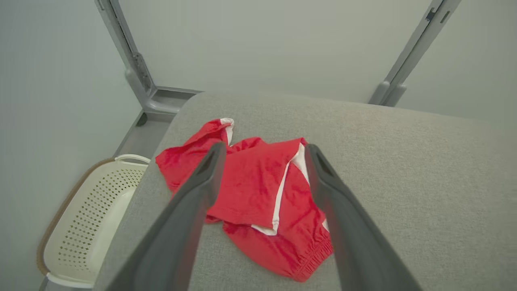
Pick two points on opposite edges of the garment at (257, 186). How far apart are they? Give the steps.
True span ≈ 16.4 cm
Edge pixels: (223, 230), (296, 138)
Apparent span = sqrt((296 - 223)^2 + (230 - 138)^2) = 117 px
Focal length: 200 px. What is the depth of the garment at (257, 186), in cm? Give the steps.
Depth = focal length * true span / apparent span = 200 * 16.4 / 117 = 28.0 cm
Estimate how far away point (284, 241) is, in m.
0.24
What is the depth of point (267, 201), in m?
0.26
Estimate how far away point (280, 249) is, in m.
0.23
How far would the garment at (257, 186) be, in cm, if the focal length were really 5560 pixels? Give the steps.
Depth = focal length * true span / apparent span = 5560 * 16.4 / 117 = 779.4 cm
